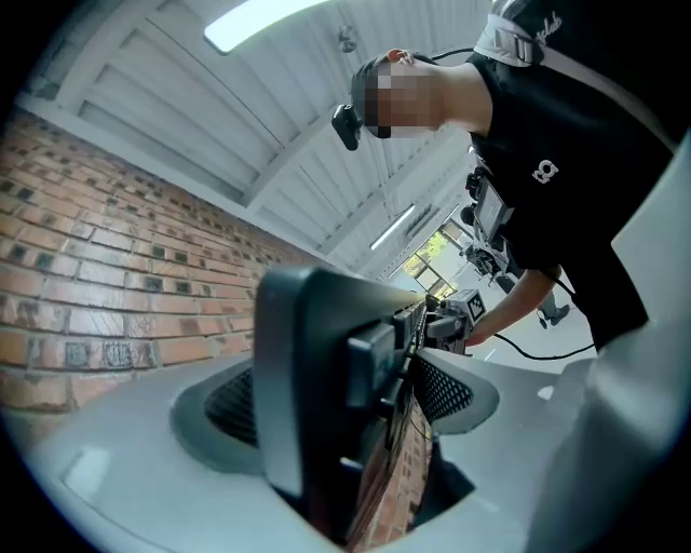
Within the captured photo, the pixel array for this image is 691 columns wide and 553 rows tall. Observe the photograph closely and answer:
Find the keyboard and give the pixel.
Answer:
(323, 401)

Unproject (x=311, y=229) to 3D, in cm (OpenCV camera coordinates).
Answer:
(-47.8, -63.0, 230.7)

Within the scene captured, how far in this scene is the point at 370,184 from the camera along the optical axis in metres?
2.35

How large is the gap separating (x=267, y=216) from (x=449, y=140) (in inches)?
148.16

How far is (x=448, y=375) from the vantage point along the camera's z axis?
0.08 m

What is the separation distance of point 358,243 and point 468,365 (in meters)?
3.67

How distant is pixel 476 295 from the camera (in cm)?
31.4

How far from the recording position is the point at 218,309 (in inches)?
15.41

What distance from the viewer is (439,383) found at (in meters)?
0.09

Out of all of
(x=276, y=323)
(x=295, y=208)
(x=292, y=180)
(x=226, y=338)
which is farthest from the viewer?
(x=295, y=208)

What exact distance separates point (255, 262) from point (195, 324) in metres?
0.48

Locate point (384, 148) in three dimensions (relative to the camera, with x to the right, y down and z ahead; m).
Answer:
(0.564, -1.731, 1.916)

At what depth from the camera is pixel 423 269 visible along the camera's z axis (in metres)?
5.83

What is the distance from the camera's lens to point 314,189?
70.97 inches

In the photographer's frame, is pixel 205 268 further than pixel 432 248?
No

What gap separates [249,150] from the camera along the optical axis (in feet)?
3.43

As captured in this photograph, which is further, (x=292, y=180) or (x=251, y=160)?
(x=292, y=180)

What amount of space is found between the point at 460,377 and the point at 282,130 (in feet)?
5.66
